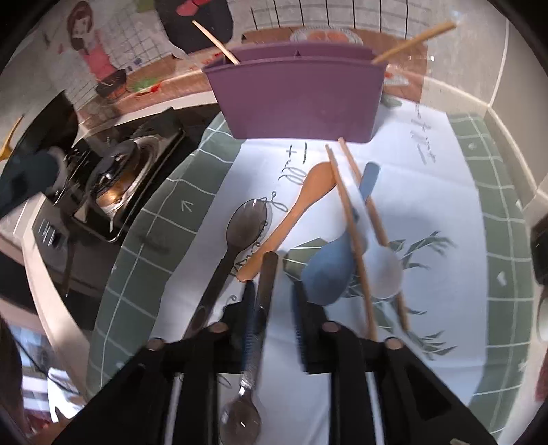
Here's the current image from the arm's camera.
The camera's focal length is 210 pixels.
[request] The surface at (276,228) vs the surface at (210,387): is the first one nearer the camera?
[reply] Nope
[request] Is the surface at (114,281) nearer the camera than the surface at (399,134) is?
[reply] Yep
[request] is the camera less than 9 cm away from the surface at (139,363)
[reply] Yep
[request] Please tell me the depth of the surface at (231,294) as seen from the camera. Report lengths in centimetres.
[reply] Maybe 16.1 cm.
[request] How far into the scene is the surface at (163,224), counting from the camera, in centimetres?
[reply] 19.5 cm or so.
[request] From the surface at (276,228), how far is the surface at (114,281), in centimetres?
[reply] Around 17.7 cm.
